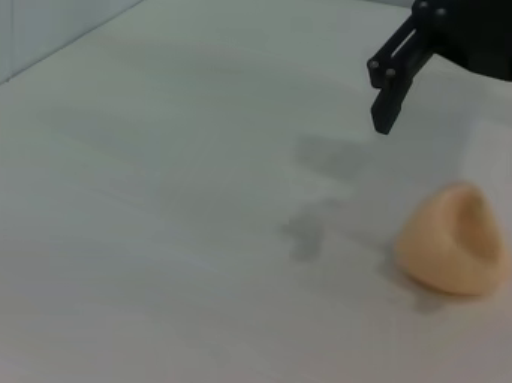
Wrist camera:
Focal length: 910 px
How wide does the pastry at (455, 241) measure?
About 5.5 cm.

